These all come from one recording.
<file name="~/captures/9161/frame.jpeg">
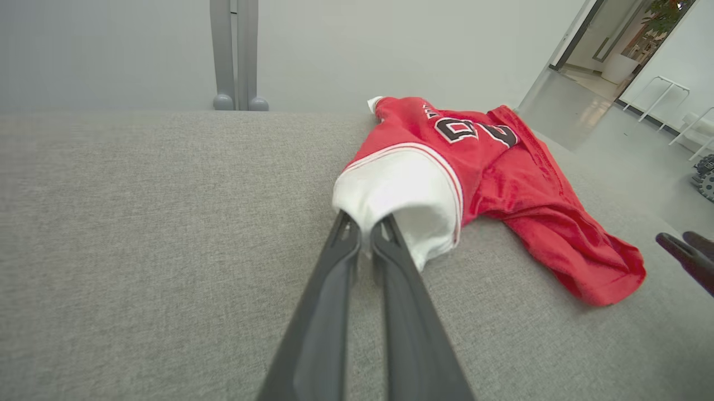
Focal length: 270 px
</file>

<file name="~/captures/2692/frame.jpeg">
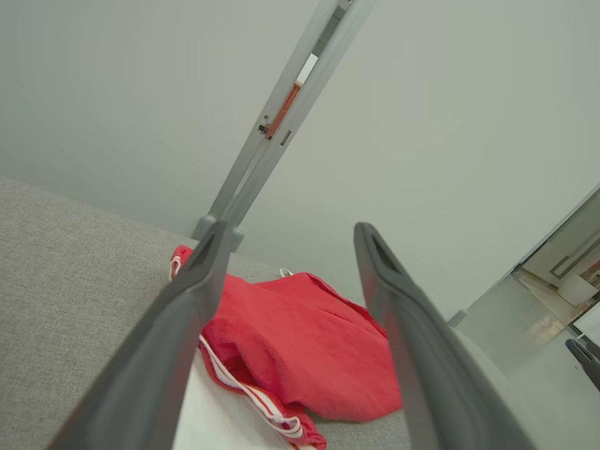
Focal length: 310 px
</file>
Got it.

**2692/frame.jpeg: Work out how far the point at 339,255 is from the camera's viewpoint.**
33.1 inches.

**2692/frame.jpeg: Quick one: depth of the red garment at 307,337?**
11.5 inches.

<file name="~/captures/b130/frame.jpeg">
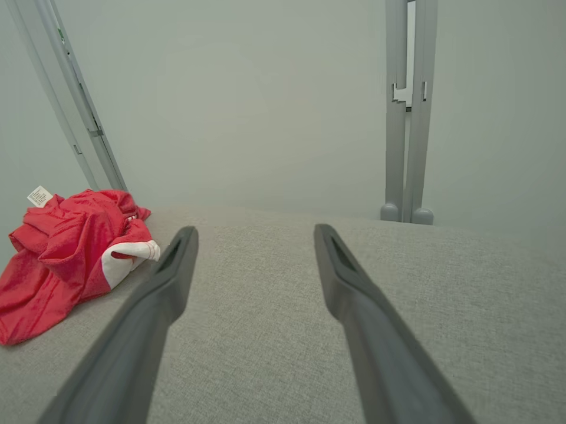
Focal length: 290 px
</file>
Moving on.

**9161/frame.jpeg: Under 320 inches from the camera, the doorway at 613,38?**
Yes.

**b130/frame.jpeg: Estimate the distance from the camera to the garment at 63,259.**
11.4 inches.

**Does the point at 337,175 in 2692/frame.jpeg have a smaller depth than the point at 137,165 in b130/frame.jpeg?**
Yes.

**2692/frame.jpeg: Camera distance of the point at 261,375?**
8.8 inches.

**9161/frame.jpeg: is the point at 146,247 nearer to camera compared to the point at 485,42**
Yes.

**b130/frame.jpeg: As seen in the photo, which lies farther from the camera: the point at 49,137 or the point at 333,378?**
The point at 49,137.

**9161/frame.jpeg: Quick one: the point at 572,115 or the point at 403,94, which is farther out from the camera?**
The point at 572,115.

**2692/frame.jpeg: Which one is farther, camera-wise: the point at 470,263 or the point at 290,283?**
The point at 470,263.

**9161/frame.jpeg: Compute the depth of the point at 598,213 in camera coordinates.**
12.8 inches.

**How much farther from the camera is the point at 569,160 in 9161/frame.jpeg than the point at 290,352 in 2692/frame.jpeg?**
7.6 inches.

